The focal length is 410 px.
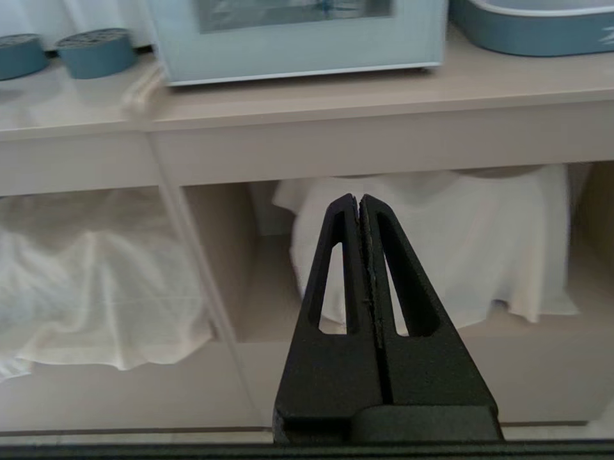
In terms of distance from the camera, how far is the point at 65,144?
1.876 ft

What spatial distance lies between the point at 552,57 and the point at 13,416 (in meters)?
1.421

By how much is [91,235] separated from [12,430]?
720 millimetres

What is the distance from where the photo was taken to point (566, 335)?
0.793 meters

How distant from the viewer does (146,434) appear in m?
1.110

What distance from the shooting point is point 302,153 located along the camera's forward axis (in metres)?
0.560

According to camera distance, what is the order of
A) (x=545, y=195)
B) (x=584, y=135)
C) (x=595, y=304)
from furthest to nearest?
(x=595, y=304) > (x=545, y=195) > (x=584, y=135)

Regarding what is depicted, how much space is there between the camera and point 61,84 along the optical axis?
0.694 m

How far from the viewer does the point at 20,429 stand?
1149 mm

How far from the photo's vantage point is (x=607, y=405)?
3.125 ft

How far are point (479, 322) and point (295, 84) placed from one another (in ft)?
1.921

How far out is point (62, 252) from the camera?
84.7 cm

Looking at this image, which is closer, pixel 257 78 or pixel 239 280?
pixel 257 78

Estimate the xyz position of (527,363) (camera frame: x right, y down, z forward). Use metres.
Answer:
(0.468, 0.283, 0.857)

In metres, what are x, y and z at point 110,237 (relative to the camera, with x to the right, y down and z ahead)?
(-0.385, 0.014, 0.833)

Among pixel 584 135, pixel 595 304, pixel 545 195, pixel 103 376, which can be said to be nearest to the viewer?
pixel 584 135

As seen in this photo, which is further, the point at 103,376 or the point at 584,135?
the point at 103,376

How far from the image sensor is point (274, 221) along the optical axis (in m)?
1.089

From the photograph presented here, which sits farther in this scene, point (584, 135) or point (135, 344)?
point (135, 344)

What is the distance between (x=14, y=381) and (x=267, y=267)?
0.636 m

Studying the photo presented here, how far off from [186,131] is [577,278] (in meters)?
0.844

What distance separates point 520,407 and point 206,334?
2.473ft

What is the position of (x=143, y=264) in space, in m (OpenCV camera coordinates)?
(-0.326, 0.068, 0.847)
